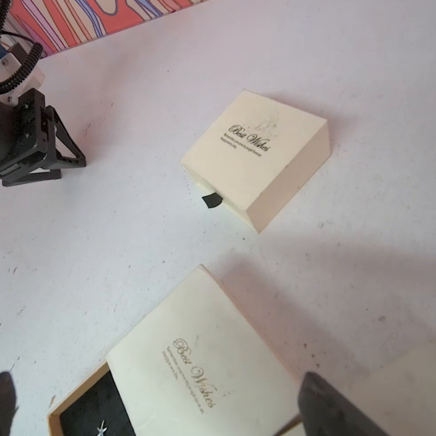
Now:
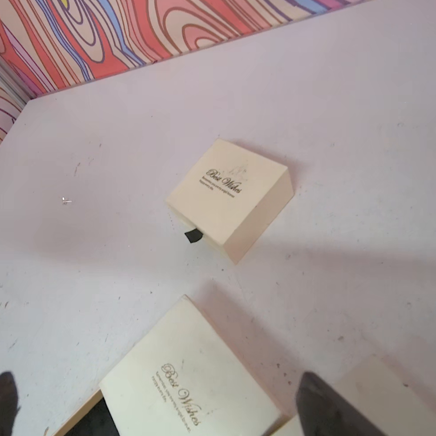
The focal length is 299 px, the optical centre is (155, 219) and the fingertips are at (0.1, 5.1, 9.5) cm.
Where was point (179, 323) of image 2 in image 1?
[194, 296]
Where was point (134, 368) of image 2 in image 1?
[143, 341]
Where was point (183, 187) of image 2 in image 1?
[201, 146]
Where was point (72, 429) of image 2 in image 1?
[78, 400]
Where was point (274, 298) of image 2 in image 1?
[303, 271]
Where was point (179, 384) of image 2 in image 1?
[192, 361]
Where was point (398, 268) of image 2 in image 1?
out of view
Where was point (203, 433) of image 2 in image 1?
[218, 416]
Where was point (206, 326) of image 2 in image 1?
[224, 300]
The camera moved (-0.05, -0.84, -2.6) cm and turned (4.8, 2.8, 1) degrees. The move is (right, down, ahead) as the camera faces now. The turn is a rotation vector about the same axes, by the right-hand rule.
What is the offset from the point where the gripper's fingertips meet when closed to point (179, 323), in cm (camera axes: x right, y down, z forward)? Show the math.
Same point in image 1: (194, 296)
Lens distortion: small
With the camera's turn undone = (194, 296) rotated by (-4.8, -2.8, -1) degrees = (182, 322)
Parallax in x = 182 - 179 = 3 px, too small to triangulate
Estimated depth ≈ 22.1 cm
Right of the camera ≈ 1.8 cm
Down from the camera ≈ 7.2 cm
Offset = (right, down, depth) - fingertips = (1.8, 7.2, 22.1) - (0.1, 5.1, 9.5) = (1.7, 2.1, 12.6) cm
Between the fingers? no
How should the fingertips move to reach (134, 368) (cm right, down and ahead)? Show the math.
Same point in image 1: (143, 341)
Lens distortion: small
With the camera's turn undone = (143, 341) rotated by (-4.8, -2.8, -1) degrees = (130, 372)
Parallax in x = 130 - 134 = -4 px, too small to triangulate
Estimated depth ≈ 22.2 cm
Right of the camera ≈ -1.6 cm
Down from the camera ≈ 10.3 cm
Offset = (right, down, depth) - fingertips = (-1.6, 10.3, 22.2) - (0.1, 5.1, 9.5) = (-1.7, 5.2, 12.7) cm
Between the fingers? no
